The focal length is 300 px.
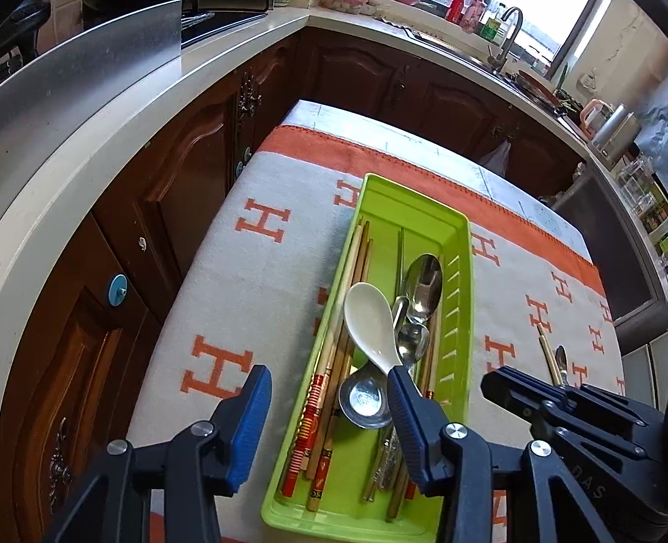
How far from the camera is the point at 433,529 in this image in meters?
0.131

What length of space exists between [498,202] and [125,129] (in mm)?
511

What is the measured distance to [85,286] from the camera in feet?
0.680

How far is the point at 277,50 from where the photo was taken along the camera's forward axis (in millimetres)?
561

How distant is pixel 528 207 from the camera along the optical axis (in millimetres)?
468

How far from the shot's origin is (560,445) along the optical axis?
0.080m

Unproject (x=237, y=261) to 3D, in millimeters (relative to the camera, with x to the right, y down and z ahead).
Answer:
(-83, -10, 247)

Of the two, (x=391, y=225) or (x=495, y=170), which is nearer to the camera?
(x=391, y=225)

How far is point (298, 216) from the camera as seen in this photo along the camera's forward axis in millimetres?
291

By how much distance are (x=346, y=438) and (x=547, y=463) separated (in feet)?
0.529

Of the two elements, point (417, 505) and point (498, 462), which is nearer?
point (498, 462)

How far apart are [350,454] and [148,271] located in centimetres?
33.1

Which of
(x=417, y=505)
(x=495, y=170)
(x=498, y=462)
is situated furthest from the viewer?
(x=495, y=170)

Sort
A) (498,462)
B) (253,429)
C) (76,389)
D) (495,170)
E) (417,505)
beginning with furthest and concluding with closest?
(495,170) > (76,389) > (417,505) > (253,429) > (498,462)

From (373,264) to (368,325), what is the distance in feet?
0.256

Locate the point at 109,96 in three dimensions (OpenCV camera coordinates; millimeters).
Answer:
(-216, -182, 192)

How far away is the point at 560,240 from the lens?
0.450 metres

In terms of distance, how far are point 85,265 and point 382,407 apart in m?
0.279

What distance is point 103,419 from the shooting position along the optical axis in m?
0.247

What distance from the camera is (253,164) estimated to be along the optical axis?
319 millimetres

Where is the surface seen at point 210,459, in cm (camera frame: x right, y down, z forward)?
(-3.5, 5.2, 6.6)

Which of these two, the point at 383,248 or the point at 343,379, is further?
the point at 383,248

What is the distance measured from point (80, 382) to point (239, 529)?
223mm
